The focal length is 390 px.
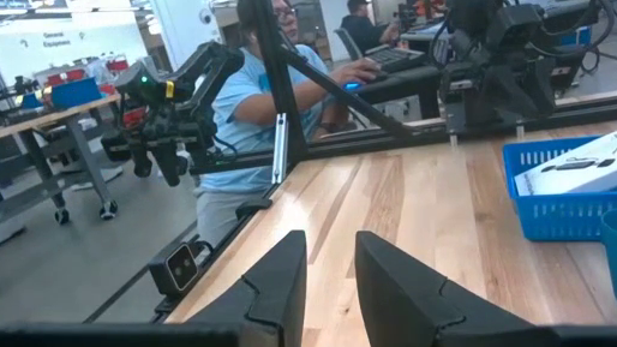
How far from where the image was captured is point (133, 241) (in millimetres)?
2609

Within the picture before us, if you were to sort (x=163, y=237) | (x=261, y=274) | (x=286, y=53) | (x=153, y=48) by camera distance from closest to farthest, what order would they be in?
(x=261, y=274) < (x=286, y=53) < (x=163, y=237) < (x=153, y=48)

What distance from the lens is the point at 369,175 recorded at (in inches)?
26.36

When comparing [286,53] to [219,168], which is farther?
[219,168]

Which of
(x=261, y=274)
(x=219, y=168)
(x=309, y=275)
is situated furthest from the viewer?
(x=219, y=168)

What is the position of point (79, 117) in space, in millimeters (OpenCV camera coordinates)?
(-1986, -489, 3307)

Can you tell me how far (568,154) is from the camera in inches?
17.28

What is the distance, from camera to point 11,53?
3804 millimetres

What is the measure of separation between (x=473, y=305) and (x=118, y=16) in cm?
509.8

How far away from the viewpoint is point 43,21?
3930 mm

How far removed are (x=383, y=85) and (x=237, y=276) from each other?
0.83 meters

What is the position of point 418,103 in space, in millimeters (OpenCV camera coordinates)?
(324, -206, 1171)

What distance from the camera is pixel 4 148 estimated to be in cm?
289.2

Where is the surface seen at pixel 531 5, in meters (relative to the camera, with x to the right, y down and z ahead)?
(0.280, -0.212, 0.500)

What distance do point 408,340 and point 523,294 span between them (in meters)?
0.32

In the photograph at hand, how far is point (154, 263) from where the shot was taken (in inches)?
16.93

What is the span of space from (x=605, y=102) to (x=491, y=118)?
0.656 ft

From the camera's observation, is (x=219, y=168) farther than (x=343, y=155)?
Yes

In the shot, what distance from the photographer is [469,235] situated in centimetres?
43.5

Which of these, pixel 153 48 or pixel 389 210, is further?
pixel 153 48

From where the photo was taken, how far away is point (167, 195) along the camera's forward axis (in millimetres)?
3390

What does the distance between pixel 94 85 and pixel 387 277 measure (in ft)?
12.09

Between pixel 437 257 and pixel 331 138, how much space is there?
475mm
